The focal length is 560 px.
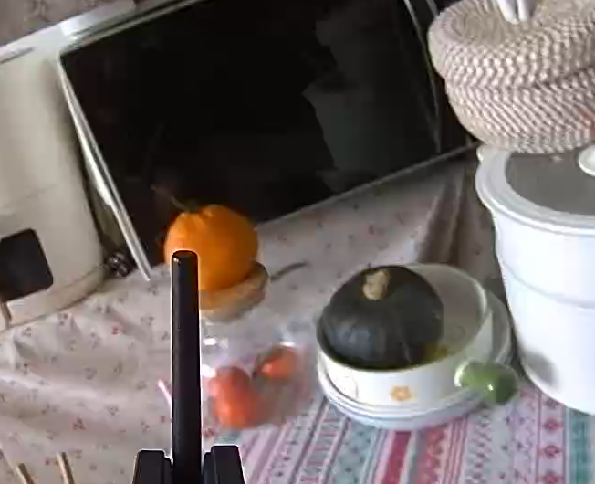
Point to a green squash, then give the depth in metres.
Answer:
(381, 315), 0.544 metres

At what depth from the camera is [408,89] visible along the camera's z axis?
2.340 feet

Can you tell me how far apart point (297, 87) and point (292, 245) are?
0.178m

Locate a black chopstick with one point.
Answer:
[185,365]

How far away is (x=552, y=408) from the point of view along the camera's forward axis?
1.731 feet

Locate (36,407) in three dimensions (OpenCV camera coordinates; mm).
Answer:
(-318, 204, 761)

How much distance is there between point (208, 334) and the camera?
23.52 inches

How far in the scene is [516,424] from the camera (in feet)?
1.723

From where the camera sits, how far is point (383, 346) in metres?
0.535

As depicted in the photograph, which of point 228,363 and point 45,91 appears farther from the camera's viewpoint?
point 45,91

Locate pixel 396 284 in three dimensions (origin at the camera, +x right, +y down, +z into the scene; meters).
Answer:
(0.084, 0.035, 0.561)

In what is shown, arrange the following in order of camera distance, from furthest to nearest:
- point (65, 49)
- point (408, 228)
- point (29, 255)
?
point (408, 228) > point (29, 255) > point (65, 49)

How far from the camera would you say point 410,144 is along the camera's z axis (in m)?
0.737

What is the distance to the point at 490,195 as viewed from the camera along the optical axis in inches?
19.63

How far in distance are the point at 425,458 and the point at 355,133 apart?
35.0 centimetres

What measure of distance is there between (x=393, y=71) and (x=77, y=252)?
0.414 m

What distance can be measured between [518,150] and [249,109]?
0.900 ft

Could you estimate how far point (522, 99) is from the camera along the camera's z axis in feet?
1.607

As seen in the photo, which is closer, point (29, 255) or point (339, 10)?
point (339, 10)
